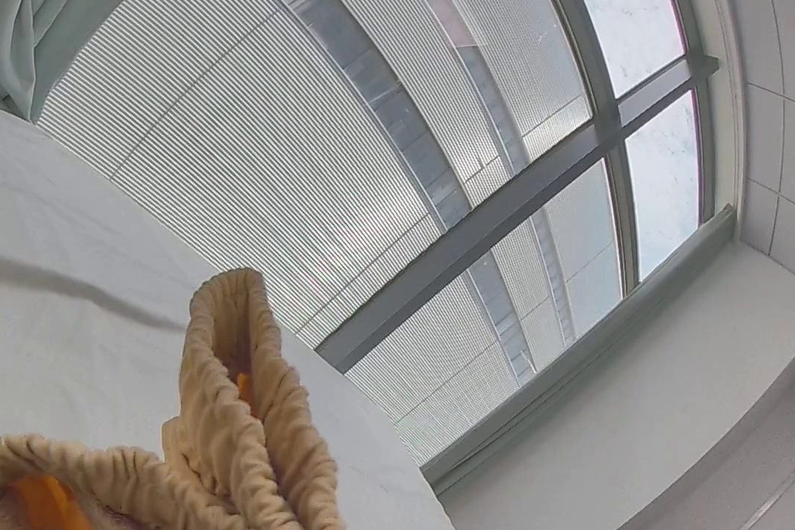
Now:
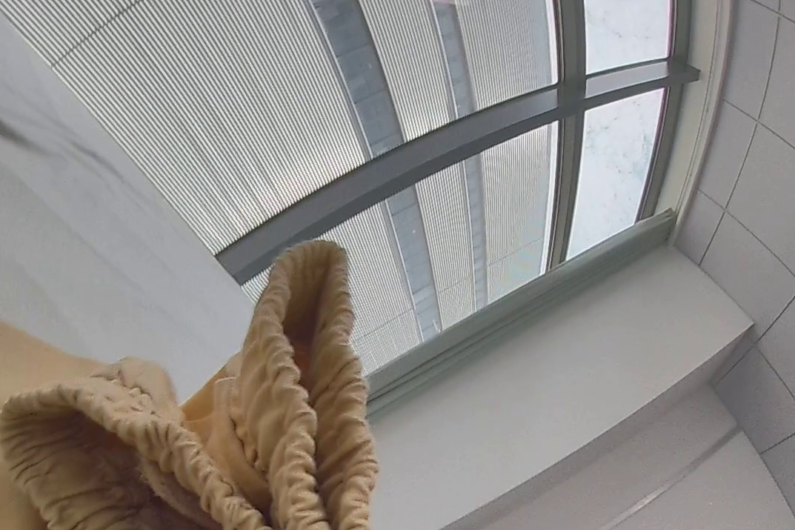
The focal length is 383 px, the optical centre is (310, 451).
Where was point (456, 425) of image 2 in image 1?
[561, 467]
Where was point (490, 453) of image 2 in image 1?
[598, 490]
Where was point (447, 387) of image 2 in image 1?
[547, 430]
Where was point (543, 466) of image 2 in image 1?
[652, 496]
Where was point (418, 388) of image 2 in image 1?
[520, 436]
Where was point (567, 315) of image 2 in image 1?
[652, 337]
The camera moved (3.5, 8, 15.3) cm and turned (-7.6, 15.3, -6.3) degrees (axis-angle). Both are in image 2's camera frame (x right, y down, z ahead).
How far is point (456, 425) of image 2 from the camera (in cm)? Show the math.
In image 1: (561, 467)
Lens distortion: too large to triangulate
Depth ≈ 195.7 cm
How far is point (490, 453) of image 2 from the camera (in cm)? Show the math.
In image 1: (598, 490)
Lens distortion: too large to triangulate
Depth ≈ 186.8 cm
